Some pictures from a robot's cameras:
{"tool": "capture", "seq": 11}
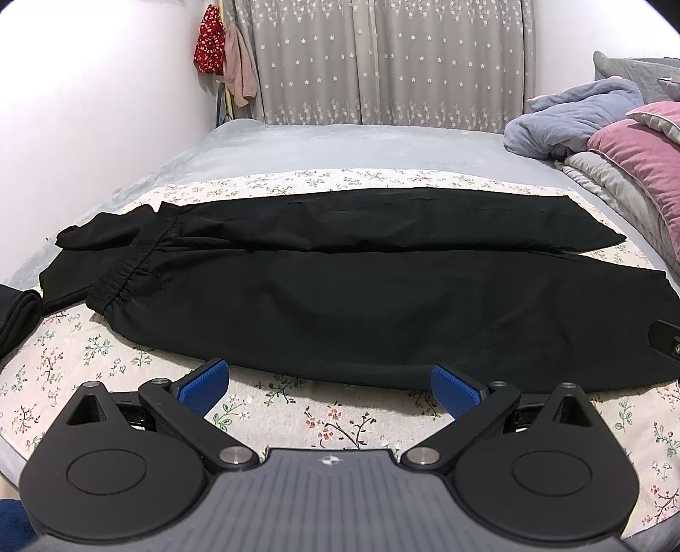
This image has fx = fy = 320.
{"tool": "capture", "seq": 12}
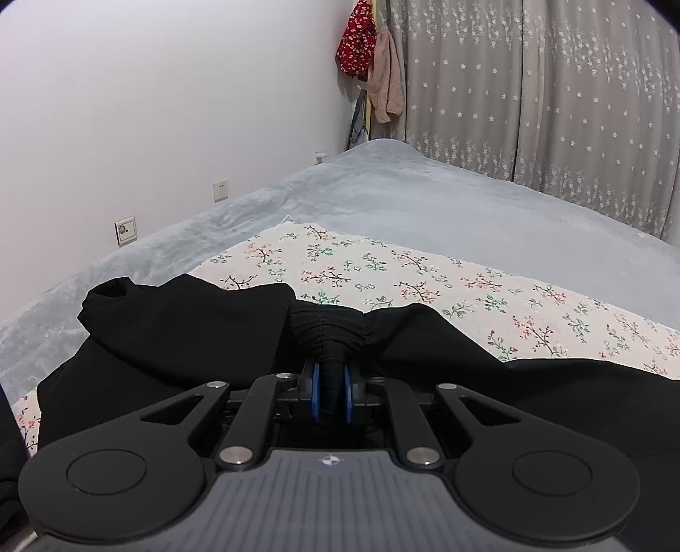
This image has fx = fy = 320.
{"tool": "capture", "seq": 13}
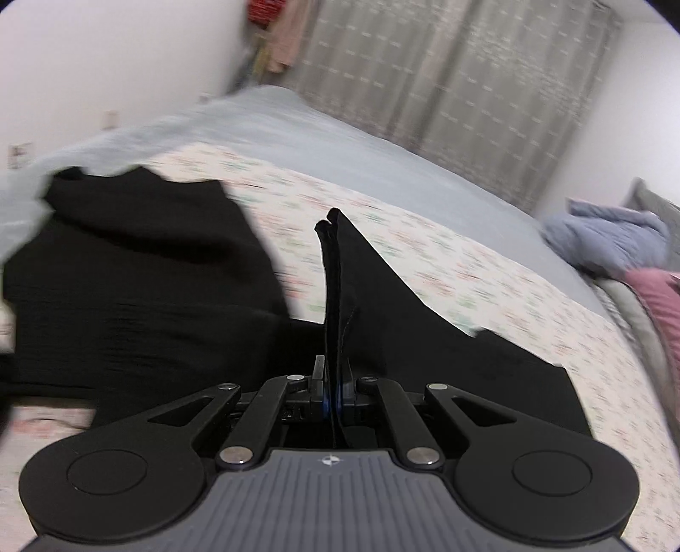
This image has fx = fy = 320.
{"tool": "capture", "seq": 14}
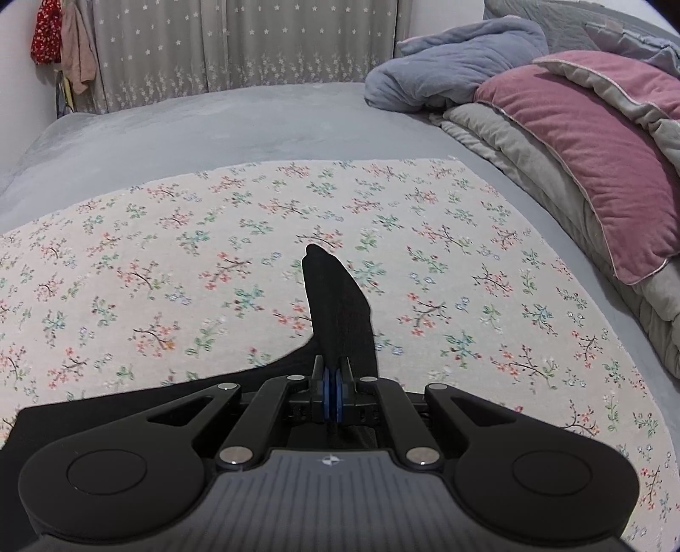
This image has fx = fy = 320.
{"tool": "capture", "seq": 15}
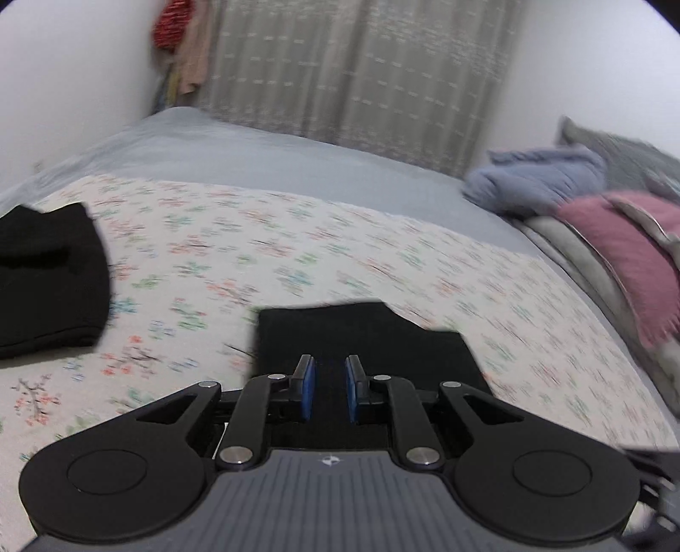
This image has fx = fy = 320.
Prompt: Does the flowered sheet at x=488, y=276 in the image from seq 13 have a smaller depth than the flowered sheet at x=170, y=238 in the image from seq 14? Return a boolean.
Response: false

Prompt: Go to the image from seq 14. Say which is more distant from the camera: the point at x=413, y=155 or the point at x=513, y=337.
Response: the point at x=413, y=155

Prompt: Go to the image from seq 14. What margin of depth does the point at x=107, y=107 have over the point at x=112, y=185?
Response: 944 millimetres

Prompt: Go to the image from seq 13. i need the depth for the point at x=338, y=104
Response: 1806 millimetres

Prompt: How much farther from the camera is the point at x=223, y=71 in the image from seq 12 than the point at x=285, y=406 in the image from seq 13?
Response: 928 millimetres

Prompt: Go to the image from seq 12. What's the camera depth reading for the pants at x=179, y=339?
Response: 239 millimetres

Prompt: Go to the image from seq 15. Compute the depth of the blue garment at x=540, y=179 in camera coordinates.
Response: 892 millimetres

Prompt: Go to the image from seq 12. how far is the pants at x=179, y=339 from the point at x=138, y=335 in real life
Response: 40 millimetres

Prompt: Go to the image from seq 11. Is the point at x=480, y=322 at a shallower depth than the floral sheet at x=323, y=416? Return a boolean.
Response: false

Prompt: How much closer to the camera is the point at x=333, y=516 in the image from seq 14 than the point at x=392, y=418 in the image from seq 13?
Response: 30 millimetres

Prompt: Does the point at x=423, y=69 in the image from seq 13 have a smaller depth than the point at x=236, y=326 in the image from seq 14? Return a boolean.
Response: false

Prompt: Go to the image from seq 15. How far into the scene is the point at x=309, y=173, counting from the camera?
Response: 756 millimetres

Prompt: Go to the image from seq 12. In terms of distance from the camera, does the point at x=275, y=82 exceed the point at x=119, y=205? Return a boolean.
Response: true

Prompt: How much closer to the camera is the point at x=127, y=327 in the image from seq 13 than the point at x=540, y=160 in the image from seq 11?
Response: 707 millimetres

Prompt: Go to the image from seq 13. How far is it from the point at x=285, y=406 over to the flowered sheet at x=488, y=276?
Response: 491 millimetres

